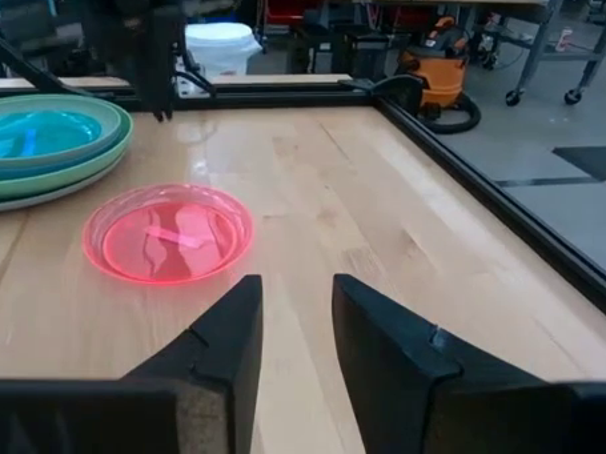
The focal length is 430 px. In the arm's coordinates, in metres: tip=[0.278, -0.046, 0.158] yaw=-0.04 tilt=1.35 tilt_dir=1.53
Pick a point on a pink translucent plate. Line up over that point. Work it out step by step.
Pink translucent plate: pixel (167, 234)
Where the gripper would land: below the picture
Error right in the picture ≈ -0.090 m
Error up in the picture ≈ 0.258 m
Picture right, in the arm's axes = (cos(yaw), sin(yaw)) = (cos(-0.04), sin(-0.04)) = (0.999, -0.040)
Picture up, in the arm's axes = (-sin(yaw), cos(yaw)) = (0.040, 0.999)
Move = error right × picture right + error up × picture up = -0.090 × (0.999, -0.040) + 0.258 × (0.040, 0.999) = (-0.080, 0.261) m
Goal = tip + move = (0.278, -0.046) + (-0.080, 0.261) = (0.198, 0.215) m
Distance to move = √((-0.080)² + 0.261²) = 0.273 m
Lined up before moving (within 0.02 m)? 0.273 ≥ 0.02, so no
